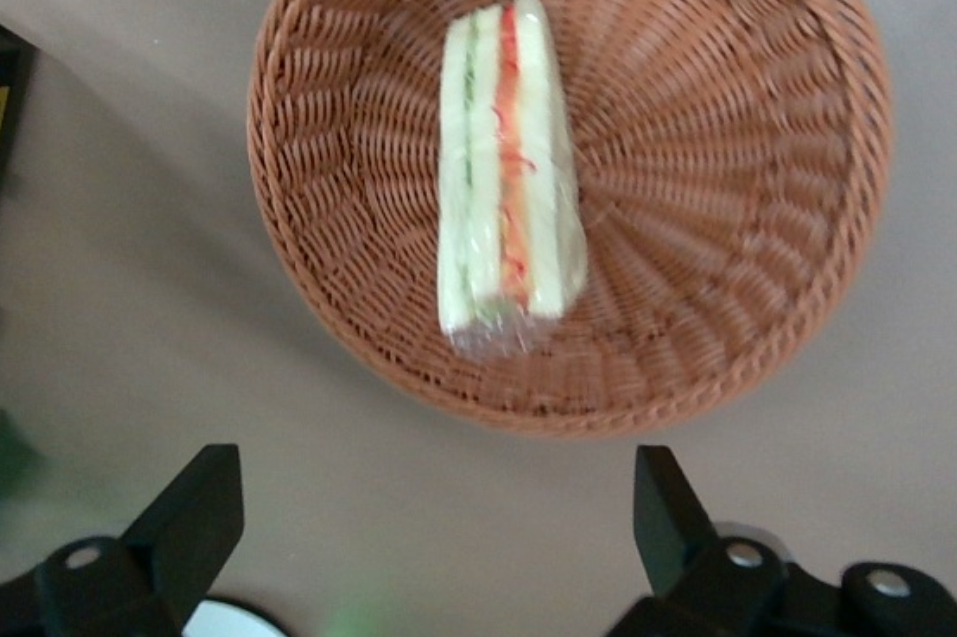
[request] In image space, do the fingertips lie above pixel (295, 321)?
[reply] no
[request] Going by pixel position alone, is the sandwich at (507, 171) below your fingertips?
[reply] no
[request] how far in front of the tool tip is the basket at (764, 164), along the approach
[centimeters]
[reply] ~17.9 cm
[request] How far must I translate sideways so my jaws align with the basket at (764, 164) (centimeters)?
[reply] 14.7 cm to the right
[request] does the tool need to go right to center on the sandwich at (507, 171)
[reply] yes
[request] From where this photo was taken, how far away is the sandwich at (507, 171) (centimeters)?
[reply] ~27.3 cm
